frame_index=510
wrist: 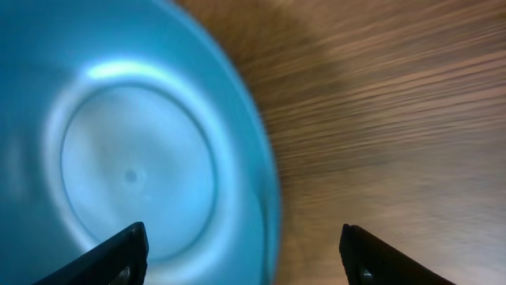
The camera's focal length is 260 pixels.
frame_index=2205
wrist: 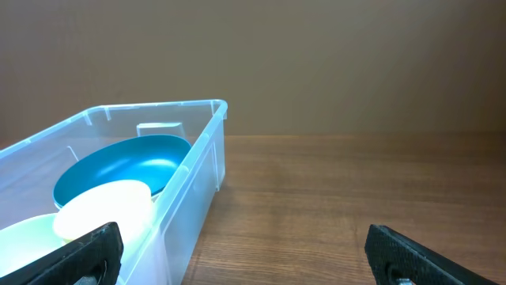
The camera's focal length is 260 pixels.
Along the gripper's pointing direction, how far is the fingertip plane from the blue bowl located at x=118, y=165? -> 32.0 centimetres.
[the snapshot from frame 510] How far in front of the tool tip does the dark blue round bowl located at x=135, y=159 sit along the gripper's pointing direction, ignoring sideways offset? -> 7.2 centimetres.
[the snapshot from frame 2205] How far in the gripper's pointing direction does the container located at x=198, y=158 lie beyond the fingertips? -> 16.0 centimetres.
